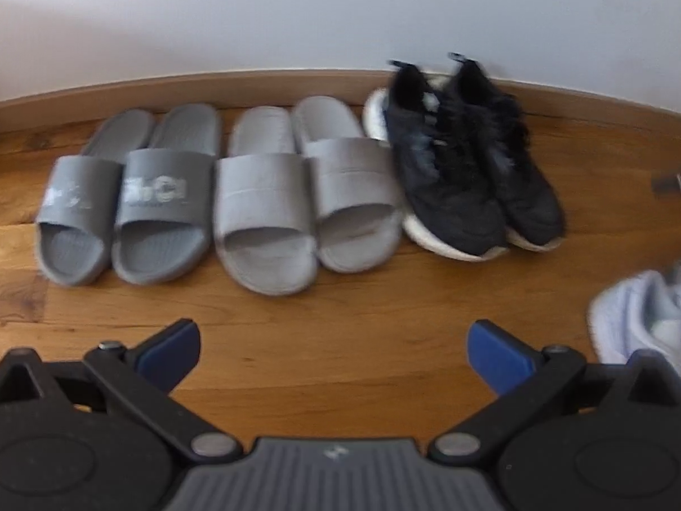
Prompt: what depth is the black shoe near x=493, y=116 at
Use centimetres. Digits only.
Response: 45.3

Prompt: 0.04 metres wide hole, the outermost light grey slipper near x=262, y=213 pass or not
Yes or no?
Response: no

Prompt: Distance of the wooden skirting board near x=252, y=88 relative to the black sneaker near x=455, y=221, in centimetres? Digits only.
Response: 31.7

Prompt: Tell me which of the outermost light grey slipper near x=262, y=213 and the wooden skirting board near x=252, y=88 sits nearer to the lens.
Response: outermost light grey slipper

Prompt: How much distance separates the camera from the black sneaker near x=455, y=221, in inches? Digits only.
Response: 16.9

